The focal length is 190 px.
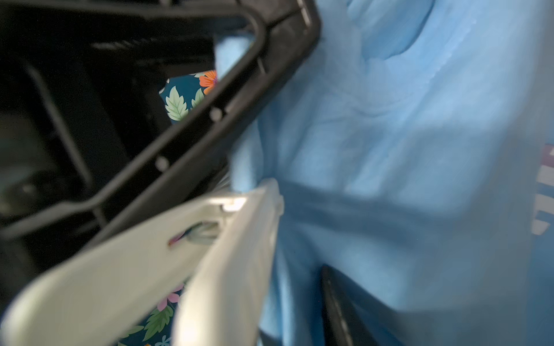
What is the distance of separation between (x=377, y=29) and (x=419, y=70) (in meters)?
0.021

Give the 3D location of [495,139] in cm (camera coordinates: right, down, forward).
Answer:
(7.3, -1.0, 6.7)

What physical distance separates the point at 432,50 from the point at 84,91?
109mm

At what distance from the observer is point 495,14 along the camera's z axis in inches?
2.43

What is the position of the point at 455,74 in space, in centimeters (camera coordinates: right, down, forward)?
(5.9, -3.1, 6.8)

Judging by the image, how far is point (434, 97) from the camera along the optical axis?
7.0 centimetres

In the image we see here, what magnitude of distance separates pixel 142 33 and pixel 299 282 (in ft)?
0.301

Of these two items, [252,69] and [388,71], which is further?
[388,71]

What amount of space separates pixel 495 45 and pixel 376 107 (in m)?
0.040

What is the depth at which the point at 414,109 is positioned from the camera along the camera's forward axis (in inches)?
2.81

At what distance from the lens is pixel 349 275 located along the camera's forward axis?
0.090 meters

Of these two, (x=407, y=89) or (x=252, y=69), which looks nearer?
(x=252, y=69)

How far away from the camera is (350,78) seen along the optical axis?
68mm

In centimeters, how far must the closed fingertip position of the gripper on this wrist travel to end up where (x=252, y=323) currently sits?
5.6

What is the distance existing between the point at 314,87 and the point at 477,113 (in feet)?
0.188

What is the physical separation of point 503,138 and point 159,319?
652mm

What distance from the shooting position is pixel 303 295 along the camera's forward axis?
0.079 meters

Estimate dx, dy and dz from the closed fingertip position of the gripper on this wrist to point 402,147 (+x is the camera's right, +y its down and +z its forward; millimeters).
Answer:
(43, -58, -21)

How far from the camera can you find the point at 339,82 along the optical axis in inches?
2.62

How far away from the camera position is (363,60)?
7.1cm

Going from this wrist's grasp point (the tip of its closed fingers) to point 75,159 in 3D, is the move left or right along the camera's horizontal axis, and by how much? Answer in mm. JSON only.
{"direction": "left", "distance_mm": 51}

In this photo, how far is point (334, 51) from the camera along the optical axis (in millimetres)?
62

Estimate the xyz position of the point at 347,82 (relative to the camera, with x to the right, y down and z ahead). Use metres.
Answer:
(0.021, -0.028, 0.068)
